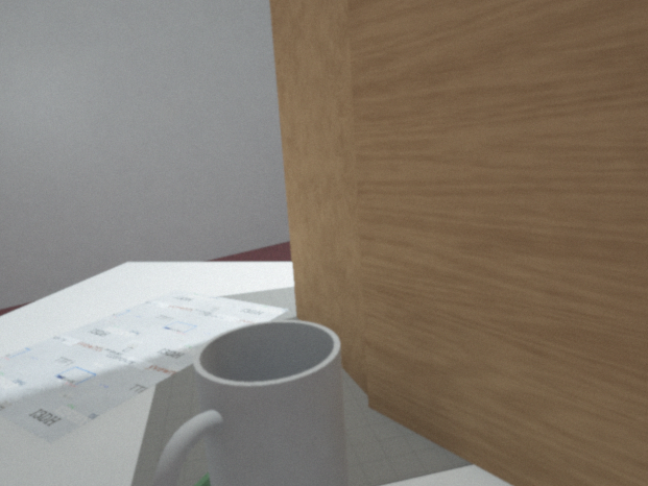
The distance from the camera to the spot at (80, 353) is 50.7 cm.
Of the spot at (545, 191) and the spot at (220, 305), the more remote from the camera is the spot at (220, 305).
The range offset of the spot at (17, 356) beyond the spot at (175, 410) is 12.6 cm.
